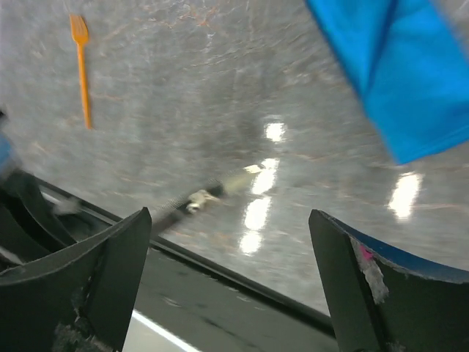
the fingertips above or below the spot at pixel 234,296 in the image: above
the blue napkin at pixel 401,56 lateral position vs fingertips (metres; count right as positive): 0.154
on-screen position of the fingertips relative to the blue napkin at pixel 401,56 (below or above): below
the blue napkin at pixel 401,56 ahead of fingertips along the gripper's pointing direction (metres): 0.165
